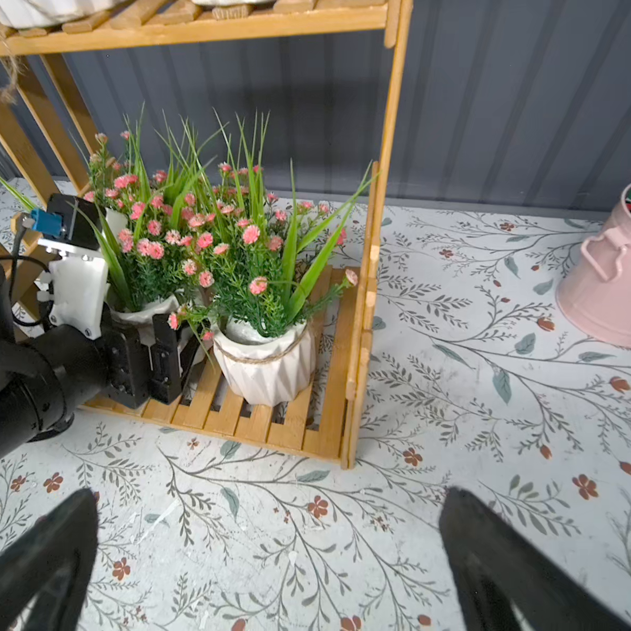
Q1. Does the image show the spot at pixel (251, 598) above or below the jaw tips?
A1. The spot at pixel (251, 598) appears below the jaw tips in the image.

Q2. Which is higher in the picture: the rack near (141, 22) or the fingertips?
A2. The rack near (141, 22) is higher in the picture.

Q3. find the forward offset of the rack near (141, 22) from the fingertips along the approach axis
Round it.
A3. I'd say 18 centimetres.

